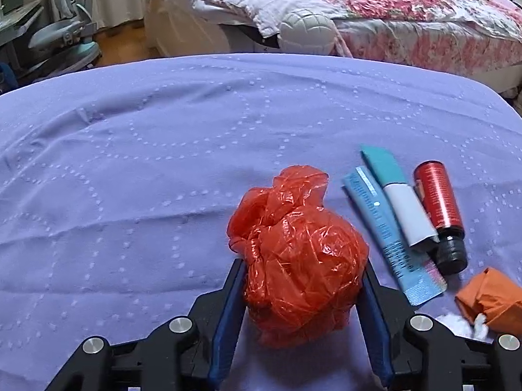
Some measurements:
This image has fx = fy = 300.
the crumpled red plastic bag at column 300, row 255 width across: 0.042 m.
the crumpled red plastic bag at column 300, row 255 end-to-end length: 0.062 m.
the crumpled red plastic bag at column 300, row 255 vs the purple cloth at column 97, row 181 closest: The crumpled red plastic bag.
